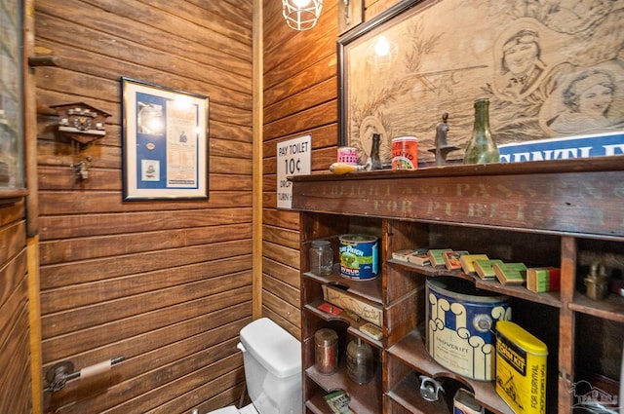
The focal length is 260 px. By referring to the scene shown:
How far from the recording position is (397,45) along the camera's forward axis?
1.00 meters

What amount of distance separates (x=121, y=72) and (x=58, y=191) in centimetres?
67

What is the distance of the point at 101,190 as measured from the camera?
4.32 ft

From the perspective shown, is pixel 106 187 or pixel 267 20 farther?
pixel 267 20

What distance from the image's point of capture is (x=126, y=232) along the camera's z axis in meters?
1.39

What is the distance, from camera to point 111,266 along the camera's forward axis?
4.43 ft

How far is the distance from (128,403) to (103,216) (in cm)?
101

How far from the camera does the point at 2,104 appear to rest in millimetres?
751

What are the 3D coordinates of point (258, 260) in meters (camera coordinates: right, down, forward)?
(-0.38, 0.39, 1.86)

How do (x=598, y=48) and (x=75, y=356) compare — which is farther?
(x=75, y=356)

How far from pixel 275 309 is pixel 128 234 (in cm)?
97

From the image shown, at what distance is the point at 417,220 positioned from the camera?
664mm

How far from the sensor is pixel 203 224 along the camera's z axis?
64.5 inches

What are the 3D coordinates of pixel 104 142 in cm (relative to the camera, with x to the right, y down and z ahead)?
(-105, -33, 131)

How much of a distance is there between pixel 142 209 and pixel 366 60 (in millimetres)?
1373

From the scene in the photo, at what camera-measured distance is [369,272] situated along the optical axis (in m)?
0.94

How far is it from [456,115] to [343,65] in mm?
612

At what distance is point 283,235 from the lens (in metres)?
1.65

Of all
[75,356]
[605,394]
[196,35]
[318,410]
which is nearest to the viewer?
[605,394]

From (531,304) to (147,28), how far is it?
2.07 meters

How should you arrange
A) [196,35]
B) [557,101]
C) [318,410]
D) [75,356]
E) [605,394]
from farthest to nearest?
[196,35]
[75,356]
[318,410]
[557,101]
[605,394]

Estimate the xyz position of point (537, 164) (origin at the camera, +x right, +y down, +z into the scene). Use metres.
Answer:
(0.41, -0.08, 0.47)

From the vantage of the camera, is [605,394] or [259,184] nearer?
[605,394]
